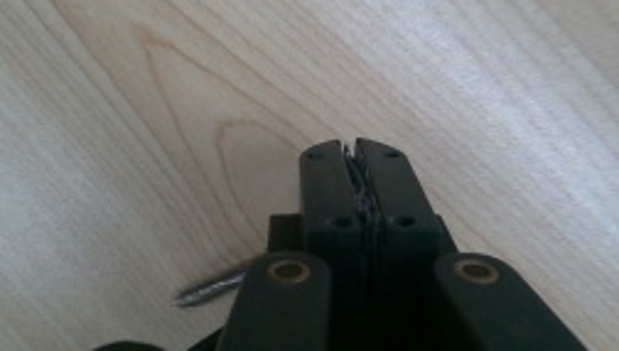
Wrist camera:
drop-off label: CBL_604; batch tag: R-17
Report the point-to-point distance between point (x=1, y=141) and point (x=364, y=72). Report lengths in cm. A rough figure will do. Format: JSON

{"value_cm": 9}

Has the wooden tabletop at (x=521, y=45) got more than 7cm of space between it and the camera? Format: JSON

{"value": true}

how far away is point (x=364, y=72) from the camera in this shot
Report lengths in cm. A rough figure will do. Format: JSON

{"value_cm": 13}

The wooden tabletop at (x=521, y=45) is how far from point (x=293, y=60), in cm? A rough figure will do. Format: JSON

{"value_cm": 6}

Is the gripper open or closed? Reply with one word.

Closed

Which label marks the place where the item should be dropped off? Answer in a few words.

Label CBL_604

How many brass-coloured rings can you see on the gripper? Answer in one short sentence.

There are two brass-coloured rings.

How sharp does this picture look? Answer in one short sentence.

The picture is somewhat soft and grainy, with little fine detail.

